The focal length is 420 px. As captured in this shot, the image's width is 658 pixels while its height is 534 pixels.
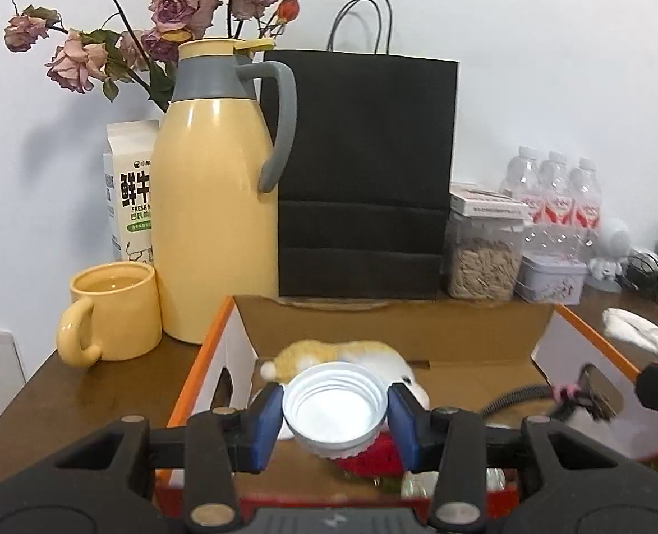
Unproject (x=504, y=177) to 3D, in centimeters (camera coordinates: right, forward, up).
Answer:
(29.1, 64.5, 15.1)

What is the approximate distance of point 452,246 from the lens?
0.562 meters

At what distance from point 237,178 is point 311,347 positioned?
6.86 inches

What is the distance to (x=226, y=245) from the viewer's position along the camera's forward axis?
0.397 m

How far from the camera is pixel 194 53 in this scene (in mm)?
358

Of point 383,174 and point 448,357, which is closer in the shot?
point 448,357

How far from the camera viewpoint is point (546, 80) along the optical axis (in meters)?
0.592

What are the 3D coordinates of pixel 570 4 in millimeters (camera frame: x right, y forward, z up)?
(420, 542, 473)

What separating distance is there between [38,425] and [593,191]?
82.3 centimetres

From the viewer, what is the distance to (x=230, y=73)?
369 millimetres

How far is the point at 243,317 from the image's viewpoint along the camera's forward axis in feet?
1.233

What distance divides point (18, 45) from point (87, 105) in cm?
20.0

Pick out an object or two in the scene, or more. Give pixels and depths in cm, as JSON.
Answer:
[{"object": "yellow thermos jug", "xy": [216, 207], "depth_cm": 38.3}, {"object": "white ribbed lid", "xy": [333, 403], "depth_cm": 14.5}, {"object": "black paper bag", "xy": [362, 173], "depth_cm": 52.8}, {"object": "yellow mug", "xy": [114, 307], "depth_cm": 36.4}, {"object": "seed jar", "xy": [484, 257], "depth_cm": 54.7}, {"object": "milk carton", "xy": [132, 184], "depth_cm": 44.8}]

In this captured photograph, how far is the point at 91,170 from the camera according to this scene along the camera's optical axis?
60.8 centimetres

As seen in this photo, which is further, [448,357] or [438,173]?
[438,173]

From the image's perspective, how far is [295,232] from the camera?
1.790 feet

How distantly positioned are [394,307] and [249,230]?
0.158 metres

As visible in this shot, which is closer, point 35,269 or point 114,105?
point 114,105
